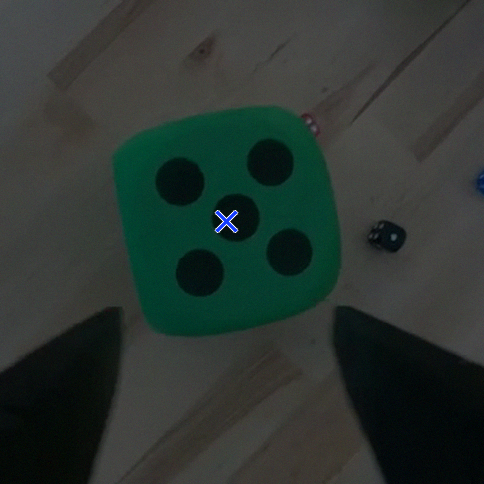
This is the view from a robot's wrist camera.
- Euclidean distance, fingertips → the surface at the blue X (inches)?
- About 2.0 inches
